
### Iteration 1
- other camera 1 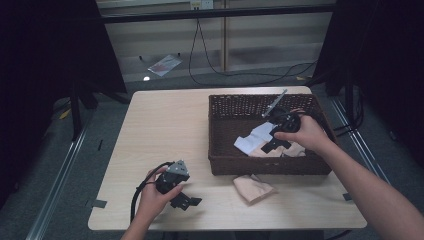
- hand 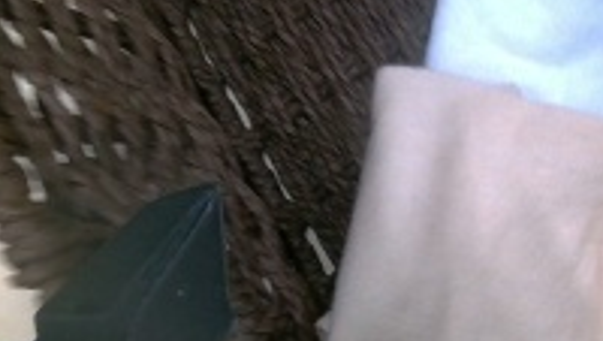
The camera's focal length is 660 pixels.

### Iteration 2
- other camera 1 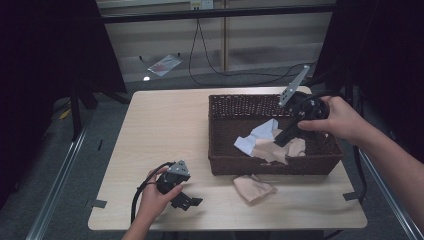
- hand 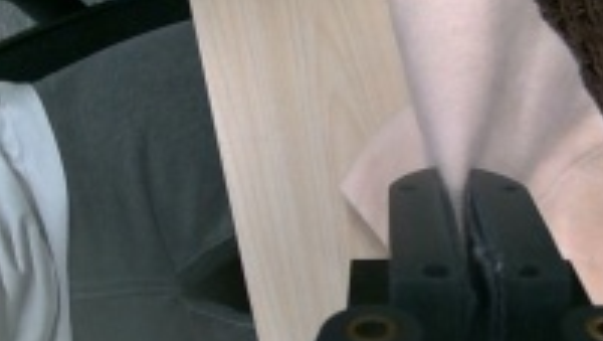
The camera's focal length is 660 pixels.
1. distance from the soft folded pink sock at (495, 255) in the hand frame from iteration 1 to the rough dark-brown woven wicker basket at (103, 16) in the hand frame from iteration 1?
111 mm.

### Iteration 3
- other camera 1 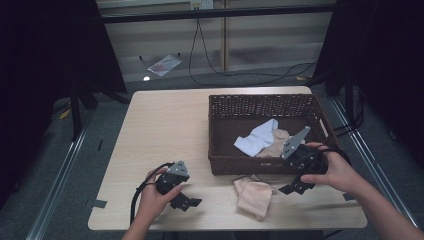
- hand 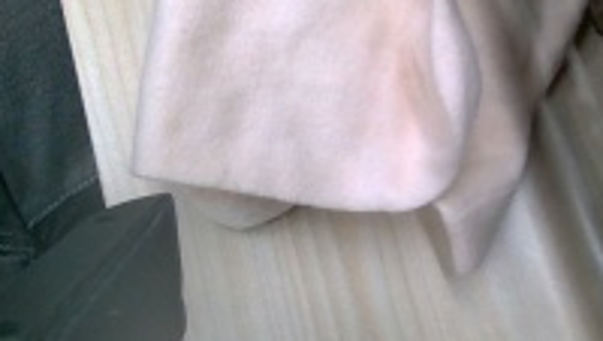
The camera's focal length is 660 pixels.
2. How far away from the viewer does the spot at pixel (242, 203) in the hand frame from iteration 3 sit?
207 mm.
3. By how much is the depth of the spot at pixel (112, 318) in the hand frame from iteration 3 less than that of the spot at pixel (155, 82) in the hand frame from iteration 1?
84 mm.
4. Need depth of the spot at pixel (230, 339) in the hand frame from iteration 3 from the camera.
203 mm.
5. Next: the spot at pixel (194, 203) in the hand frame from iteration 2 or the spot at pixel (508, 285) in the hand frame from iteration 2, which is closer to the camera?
The spot at pixel (508, 285) in the hand frame from iteration 2.
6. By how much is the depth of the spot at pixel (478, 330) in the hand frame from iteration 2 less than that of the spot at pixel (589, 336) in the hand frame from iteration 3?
92 mm.
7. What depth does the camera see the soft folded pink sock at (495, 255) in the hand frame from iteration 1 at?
162 mm.
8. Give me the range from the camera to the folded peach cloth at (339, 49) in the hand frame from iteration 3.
180 mm.
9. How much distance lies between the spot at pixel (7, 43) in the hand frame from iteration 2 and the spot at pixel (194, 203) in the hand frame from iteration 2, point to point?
306 mm.
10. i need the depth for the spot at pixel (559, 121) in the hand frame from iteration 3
187 mm.
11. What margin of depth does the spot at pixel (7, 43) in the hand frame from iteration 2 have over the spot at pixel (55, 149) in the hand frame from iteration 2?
182 mm.
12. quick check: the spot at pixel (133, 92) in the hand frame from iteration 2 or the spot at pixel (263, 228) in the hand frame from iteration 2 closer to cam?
The spot at pixel (263, 228) in the hand frame from iteration 2.
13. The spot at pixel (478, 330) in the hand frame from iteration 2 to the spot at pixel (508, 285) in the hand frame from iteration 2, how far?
10 mm.
